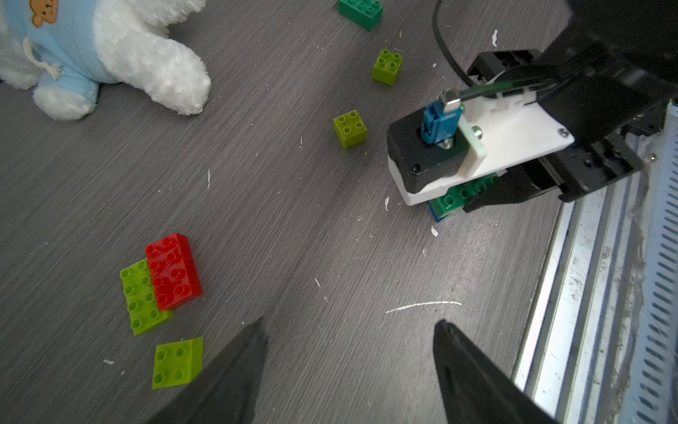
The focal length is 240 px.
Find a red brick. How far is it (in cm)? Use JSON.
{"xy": [173, 271], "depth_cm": 22.8}
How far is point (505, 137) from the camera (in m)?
0.129
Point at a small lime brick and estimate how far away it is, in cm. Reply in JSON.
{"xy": [350, 128], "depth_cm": 27.8}
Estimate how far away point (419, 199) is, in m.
0.136
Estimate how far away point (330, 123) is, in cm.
30.7
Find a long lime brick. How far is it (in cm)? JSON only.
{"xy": [137, 304], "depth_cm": 22.5}
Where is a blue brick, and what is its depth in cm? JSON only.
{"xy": [439, 215], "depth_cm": 22.7}
